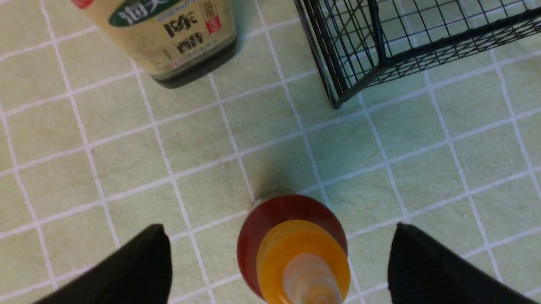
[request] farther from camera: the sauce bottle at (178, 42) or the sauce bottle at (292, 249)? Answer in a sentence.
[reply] Of the pair the sauce bottle at (178, 42) and the sauce bottle at (292, 249), the one farther out is the sauce bottle at (178, 42).
